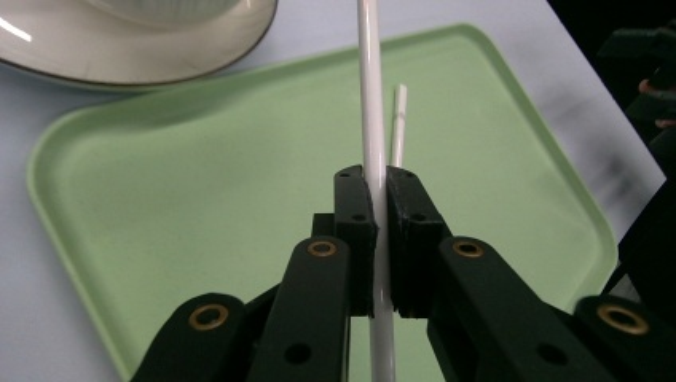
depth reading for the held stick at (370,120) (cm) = 10
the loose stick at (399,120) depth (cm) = 26
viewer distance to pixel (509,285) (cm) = 6
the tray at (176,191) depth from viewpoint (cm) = 17
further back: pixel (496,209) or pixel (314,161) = pixel (496,209)
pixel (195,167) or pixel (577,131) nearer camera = pixel (195,167)
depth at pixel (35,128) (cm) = 16
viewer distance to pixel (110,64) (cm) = 17
